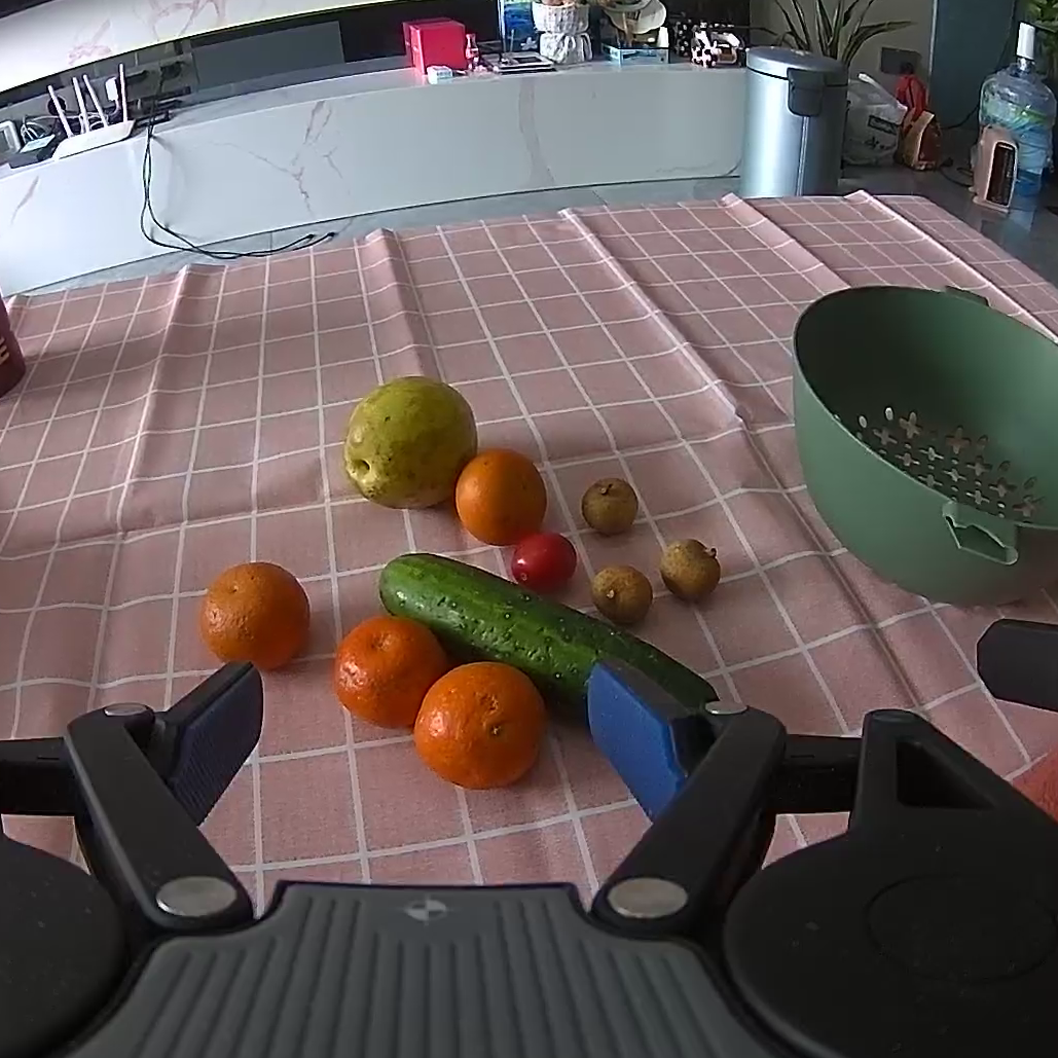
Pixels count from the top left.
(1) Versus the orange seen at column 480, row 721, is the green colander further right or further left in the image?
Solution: right
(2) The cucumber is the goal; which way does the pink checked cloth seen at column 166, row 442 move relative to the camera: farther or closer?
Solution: closer
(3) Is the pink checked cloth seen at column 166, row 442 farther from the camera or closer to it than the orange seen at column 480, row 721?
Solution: farther
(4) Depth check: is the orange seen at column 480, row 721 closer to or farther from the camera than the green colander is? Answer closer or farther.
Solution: closer
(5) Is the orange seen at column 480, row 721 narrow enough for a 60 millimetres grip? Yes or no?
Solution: yes
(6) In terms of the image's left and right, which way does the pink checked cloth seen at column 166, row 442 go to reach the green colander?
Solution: right
